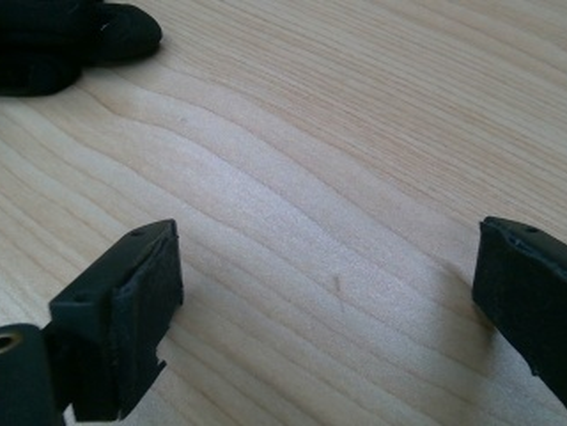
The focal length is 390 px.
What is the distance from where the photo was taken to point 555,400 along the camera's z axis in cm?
8.8

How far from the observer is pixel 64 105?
137mm

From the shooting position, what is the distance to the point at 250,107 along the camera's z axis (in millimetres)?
136

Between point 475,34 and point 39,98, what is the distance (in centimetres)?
16.9

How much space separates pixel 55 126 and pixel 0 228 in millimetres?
39

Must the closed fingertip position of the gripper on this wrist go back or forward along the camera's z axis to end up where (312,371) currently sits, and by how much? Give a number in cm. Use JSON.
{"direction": "back", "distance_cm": 1.9}

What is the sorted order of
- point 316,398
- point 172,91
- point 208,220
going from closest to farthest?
point 316,398 → point 208,220 → point 172,91

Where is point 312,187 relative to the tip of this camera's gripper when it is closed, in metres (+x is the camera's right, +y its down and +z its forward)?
(-0.003, -0.014, 0.007)

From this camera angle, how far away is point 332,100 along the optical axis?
0.449ft

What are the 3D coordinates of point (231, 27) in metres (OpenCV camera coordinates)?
(-0.021, -0.076, 0.158)

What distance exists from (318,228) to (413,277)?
0.098ft

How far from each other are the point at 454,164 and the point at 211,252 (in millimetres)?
81

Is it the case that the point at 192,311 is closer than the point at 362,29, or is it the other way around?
the point at 192,311

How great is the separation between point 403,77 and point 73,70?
0.395ft

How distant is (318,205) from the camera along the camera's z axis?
0.116 m

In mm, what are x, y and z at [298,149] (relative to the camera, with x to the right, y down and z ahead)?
(5, -21, 126)

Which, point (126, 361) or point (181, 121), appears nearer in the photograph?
point (126, 361)

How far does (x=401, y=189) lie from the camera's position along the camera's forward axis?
11.8cm

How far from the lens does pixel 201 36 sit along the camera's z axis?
0.509ft

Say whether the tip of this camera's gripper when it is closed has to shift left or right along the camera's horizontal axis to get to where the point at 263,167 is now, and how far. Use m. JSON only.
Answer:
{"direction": "left", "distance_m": 0.019}

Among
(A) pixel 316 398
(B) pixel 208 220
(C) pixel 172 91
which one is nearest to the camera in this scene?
(A) pixel 316 398

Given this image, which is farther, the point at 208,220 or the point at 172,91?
the point at 172,91

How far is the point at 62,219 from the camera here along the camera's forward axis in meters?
0.115

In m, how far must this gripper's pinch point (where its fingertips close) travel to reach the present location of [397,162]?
0.035

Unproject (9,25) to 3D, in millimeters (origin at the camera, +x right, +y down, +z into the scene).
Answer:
(-91, -62, 129)

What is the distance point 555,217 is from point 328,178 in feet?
0.226

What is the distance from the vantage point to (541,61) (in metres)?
0.145
